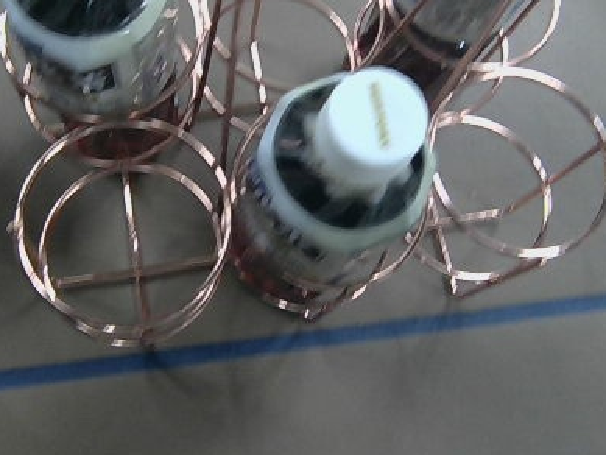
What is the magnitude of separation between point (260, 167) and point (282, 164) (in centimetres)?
1.3

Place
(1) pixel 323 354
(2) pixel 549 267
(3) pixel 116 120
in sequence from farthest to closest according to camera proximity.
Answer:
(2) pixel 549 267 → (1) pixel 323 354 → (3) pixel 116 120

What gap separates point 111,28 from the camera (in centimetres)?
24.3

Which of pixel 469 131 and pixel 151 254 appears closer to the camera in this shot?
pixel 151 254

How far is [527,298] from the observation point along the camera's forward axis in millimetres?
434

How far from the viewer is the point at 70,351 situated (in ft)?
1.251

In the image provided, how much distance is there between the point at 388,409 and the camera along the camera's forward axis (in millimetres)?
403

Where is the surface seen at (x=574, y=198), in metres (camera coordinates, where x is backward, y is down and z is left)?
(-0.455, -0.018, -0.167)

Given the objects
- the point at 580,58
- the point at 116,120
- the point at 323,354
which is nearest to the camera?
the point at 116,120

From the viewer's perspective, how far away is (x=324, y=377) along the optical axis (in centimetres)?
40.1

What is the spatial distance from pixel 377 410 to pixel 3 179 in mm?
242

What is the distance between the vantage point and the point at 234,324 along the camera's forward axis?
1.310ft

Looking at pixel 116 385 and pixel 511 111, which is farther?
pixel 511 111

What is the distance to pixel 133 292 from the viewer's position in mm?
394

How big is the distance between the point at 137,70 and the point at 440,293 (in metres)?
0.230

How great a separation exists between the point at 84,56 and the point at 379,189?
112 millimetres

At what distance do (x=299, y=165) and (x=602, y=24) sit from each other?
335mm

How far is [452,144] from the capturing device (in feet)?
1.476

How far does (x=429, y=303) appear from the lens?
1.385ft

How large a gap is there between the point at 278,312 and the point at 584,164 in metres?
0.218

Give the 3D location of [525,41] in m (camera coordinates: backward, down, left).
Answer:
(-0.478, -0.123, -0.147)

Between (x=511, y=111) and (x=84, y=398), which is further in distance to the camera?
(x=511, y=111)

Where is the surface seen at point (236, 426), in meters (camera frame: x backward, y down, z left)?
(-0.387, 0.104, 0.035)
